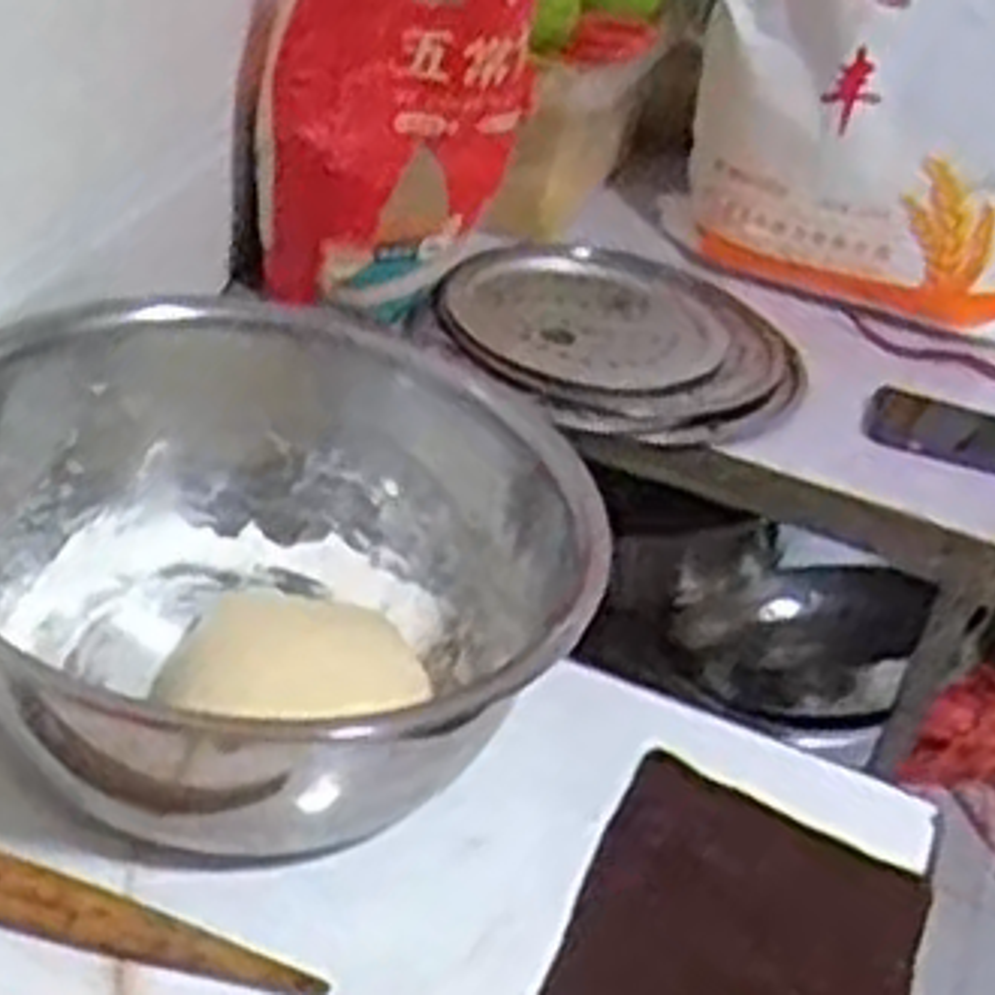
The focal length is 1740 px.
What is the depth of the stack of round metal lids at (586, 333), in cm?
136.6
